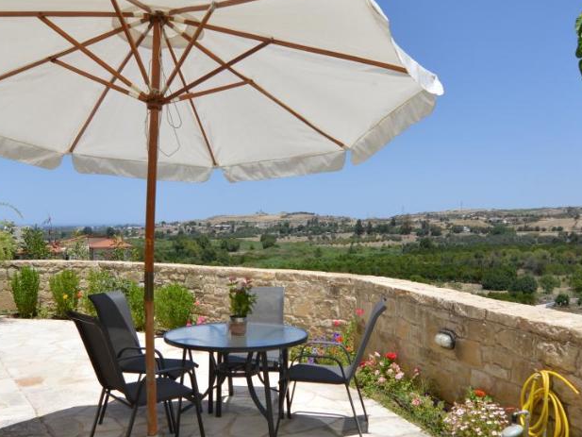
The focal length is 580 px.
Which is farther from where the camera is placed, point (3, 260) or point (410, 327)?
point (3, 260)

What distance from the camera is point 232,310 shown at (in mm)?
4179

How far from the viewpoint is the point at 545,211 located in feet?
52.8

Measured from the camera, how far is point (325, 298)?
6.69 meters

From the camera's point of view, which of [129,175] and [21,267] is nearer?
[129,175]

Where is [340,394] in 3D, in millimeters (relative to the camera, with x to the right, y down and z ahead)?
(439, 1599, 5145)

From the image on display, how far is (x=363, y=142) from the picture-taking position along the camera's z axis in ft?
11.9

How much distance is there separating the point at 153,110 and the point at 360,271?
4.86m

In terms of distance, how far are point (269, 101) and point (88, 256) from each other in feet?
26.6

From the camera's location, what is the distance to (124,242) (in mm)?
12304

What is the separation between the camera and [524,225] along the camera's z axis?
1467 cm

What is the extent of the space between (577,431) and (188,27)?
3.20 metres

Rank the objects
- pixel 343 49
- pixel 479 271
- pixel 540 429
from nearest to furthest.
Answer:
1. pixel 343 49
2. pixel 540 429
3. pixel 479 271

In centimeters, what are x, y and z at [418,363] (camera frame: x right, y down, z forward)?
(109, 126, 494)

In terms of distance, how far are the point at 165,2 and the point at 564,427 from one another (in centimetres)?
314

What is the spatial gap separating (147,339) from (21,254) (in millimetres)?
8872

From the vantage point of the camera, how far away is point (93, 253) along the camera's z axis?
11.0m

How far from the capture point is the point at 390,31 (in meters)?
2.31

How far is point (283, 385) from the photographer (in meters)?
4.22

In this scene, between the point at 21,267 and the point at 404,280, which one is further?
the point at 21,267

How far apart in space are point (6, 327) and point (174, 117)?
582cm

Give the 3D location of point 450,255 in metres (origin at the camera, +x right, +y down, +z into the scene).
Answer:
(2.64, 0.63, 9.67)

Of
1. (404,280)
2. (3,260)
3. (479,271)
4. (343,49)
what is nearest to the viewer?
(343,49)
